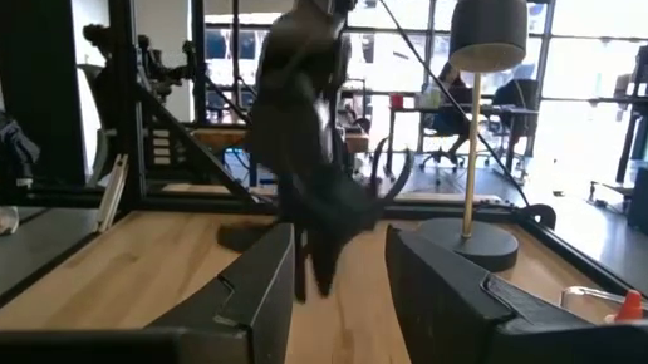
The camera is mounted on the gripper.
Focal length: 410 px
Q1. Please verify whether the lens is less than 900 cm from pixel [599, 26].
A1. yes

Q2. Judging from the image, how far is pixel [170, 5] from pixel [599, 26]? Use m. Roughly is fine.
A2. 4.67 m

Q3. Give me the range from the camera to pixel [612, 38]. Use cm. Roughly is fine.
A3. 463 cm

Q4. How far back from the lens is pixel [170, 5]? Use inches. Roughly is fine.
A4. 151 in

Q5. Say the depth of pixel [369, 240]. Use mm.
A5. 675 mm

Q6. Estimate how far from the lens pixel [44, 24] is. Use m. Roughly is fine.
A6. 3.08 m

